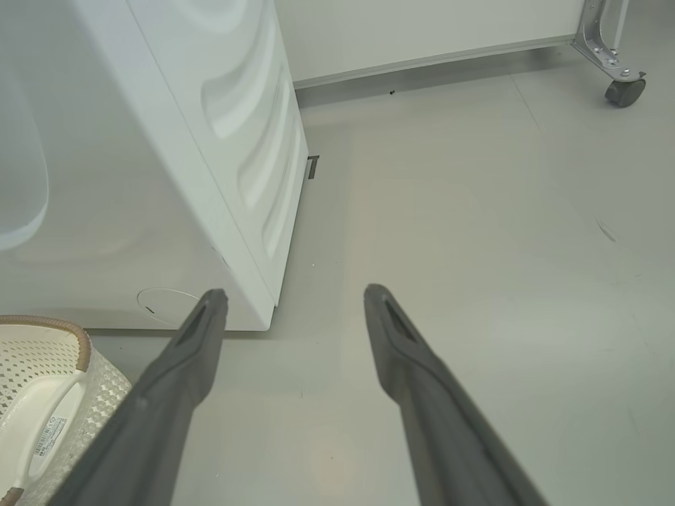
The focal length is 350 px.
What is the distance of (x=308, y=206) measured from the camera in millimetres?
672

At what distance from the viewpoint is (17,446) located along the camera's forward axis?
43.1 cm

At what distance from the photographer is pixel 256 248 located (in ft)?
1.43

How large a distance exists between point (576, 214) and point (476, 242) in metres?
0.16

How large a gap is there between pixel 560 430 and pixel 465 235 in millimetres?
285

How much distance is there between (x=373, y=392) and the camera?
430 millimetres

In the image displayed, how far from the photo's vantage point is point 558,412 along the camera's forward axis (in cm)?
39.2

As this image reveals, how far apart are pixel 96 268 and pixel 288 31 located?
660mm

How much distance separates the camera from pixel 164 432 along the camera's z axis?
6.5cm

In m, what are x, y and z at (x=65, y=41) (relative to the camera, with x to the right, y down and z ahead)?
(-0.159, -0.125, 0.182)

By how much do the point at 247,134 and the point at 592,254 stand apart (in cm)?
49.1

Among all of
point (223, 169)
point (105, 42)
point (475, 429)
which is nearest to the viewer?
point (475, 429)

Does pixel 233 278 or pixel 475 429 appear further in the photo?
pixel 233 278

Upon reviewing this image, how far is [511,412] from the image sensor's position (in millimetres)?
397

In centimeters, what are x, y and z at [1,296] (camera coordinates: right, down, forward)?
(-50.1, 6.7, 45.7)

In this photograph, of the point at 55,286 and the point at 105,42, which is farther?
the point at 55,286

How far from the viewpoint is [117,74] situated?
0.688 feet

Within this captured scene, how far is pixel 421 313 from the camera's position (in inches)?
19.37

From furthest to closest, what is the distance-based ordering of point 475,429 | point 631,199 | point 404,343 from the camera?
point 631,199 > point 404,343 > point 475,429

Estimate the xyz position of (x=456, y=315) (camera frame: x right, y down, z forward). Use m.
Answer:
(0.156, 0.083, 0.483)

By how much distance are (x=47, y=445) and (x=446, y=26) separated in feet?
3.41

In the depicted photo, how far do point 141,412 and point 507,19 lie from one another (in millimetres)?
965
